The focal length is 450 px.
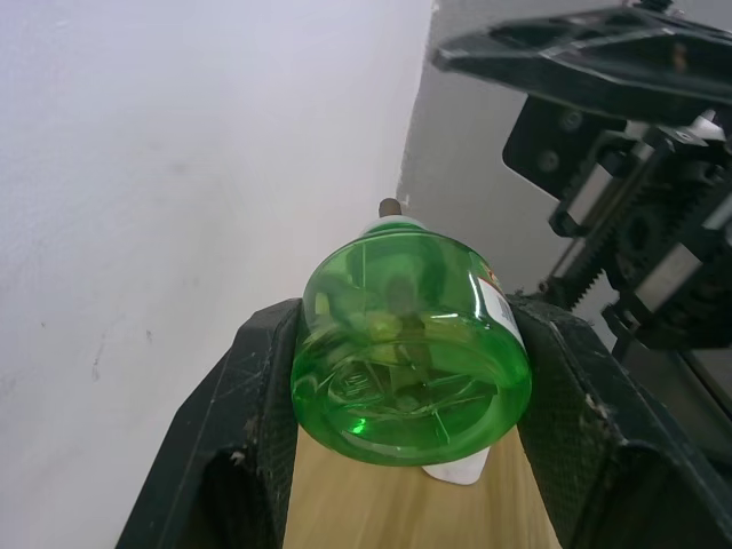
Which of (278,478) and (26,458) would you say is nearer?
(278,478)

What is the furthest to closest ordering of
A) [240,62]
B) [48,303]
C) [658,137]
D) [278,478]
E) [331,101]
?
1. [331,101]
2. [240,62]
3. [48,303]
4. [658,137]
5. [278,478]

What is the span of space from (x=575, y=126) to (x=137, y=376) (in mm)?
220

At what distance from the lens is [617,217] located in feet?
0.425

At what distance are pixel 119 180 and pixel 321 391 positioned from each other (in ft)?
0.505

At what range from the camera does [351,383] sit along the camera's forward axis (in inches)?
3.10

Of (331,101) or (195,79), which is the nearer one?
(195,79)

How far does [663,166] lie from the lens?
0.116 m

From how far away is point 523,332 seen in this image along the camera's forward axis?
8.4 centimetres

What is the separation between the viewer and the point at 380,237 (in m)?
0.091

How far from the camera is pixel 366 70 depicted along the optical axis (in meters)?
0.421

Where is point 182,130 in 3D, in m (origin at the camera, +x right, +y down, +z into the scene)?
(-0.086, -0.066, 0.212)

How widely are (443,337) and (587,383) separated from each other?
0.022 metres

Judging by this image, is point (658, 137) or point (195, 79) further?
point (195, 79)

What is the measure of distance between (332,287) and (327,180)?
323mm

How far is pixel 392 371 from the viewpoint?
77mm

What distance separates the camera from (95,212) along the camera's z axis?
0.585ft

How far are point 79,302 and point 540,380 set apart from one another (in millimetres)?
179

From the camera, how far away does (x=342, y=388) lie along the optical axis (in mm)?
79

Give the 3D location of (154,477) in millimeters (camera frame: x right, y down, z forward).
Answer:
(-27, 27, 58)

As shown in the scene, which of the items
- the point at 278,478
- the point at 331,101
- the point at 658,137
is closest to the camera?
the point at 278,478

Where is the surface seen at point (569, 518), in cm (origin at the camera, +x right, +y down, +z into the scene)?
(3.1, 3.7, 6.7)

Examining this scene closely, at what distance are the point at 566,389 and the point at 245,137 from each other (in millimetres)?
238
